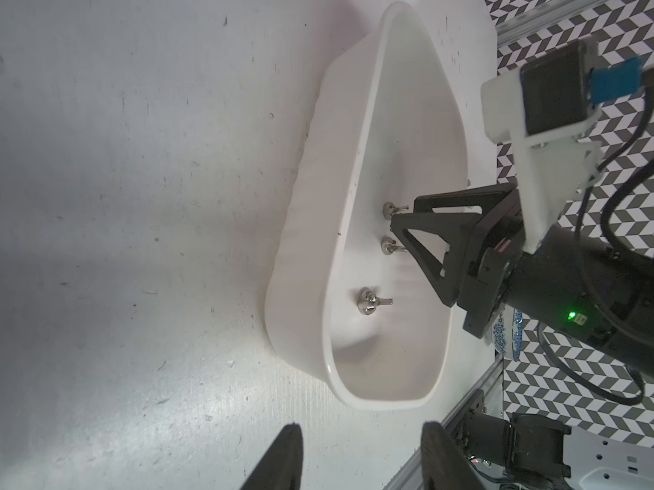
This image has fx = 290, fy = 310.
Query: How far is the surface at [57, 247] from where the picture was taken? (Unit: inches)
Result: approximately 4.5 inches
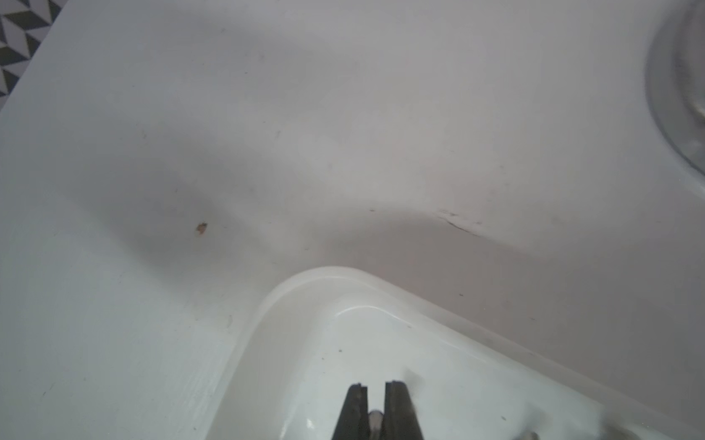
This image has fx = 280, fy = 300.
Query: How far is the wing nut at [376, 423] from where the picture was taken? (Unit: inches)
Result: approximately 2.9 inches
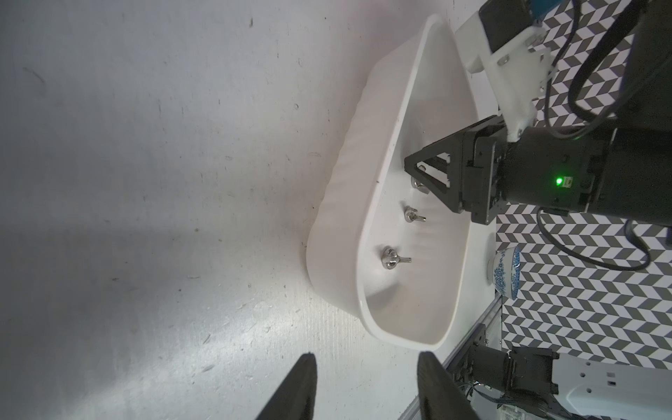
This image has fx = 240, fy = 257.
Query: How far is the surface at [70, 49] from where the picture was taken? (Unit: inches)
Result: approximately 3.5 inches
